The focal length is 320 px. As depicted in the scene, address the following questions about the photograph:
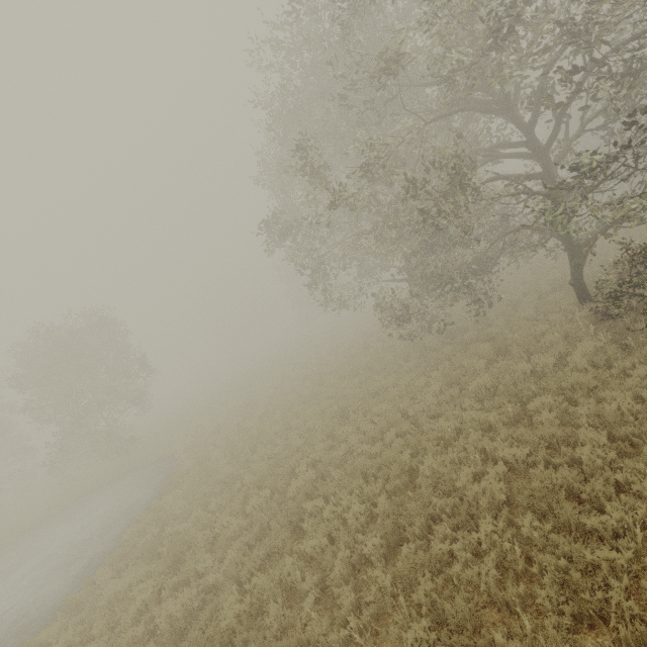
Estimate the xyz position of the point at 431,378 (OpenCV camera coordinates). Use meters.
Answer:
(4.11, 2.10, 12.34)

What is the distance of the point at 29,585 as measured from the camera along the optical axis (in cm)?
1259

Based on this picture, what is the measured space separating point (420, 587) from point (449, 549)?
107 cm

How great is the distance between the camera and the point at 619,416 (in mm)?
6574

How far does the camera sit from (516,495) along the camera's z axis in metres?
6.22

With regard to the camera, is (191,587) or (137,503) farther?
(137,503)

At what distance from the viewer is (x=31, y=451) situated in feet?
92.6

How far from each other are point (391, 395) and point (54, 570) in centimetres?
1510

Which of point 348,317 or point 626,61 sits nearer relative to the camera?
point 626,61

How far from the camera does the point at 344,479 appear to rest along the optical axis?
8945 millimetres

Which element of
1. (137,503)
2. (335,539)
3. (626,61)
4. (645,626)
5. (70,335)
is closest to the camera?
(645,626)

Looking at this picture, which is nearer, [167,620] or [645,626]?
[645,626]

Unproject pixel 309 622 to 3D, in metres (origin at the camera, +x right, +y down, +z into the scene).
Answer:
(-0.23, 5.00, 5.42)

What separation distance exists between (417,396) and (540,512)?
6.40 m

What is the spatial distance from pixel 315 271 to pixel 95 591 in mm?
15720

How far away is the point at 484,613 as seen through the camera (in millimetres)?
4730

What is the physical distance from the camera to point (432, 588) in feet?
16.0

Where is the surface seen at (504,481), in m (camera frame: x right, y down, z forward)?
(3.80, 3.31, 6.78)

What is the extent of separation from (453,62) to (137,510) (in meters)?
20.3

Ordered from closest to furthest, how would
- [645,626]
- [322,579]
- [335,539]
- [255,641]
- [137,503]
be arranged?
1. [645,626]
2. [255,641]
3. [322,579]
4. [335,539]
5. [137,503]

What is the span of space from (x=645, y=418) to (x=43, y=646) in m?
15.1

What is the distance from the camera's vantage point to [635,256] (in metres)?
8.41

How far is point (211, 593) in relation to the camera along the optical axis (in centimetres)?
741
